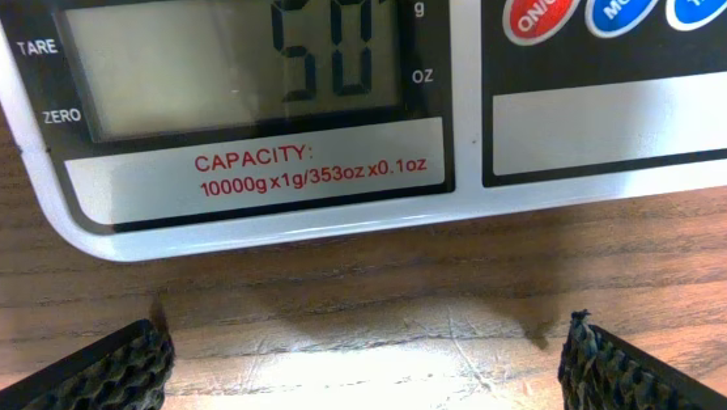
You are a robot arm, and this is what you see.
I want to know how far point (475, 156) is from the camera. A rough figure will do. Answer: From the viewpoint of this photo, point (475, 156) is 78 millimeters away.
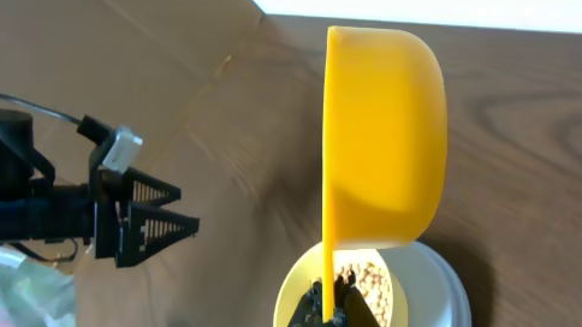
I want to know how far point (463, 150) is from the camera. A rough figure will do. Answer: From the viewpoint of this photo, point (463, 150) is 395 millimeters away.
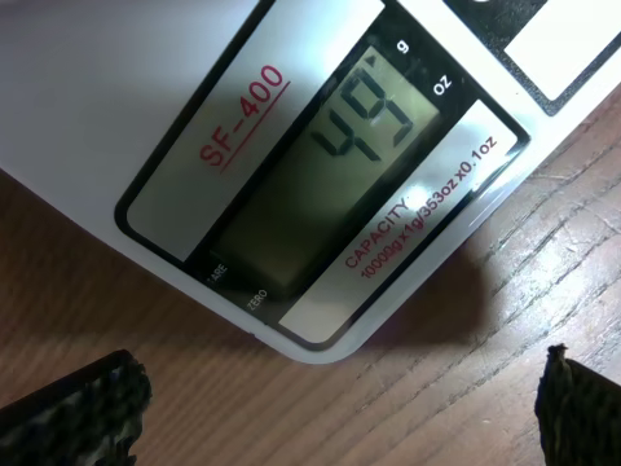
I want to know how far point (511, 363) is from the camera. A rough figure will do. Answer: From the viewpoint of this photo, point (511, 363) is 115 millimeters away.
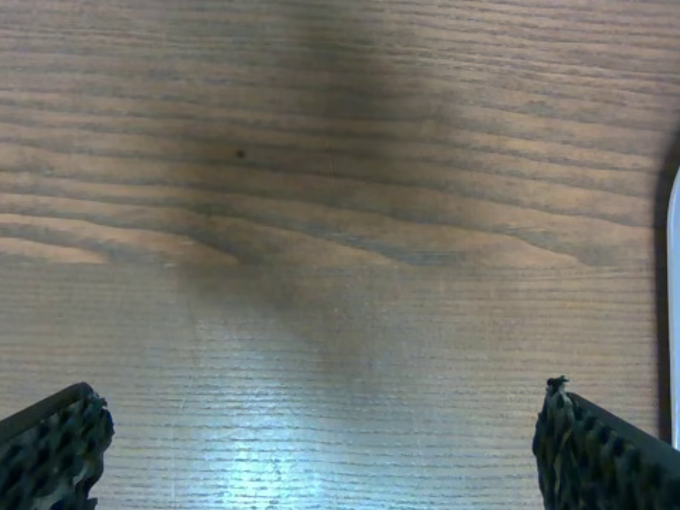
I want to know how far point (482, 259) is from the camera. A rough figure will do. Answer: From the viewpoint of this photo, point (482, 259) is 220 millimeters away.
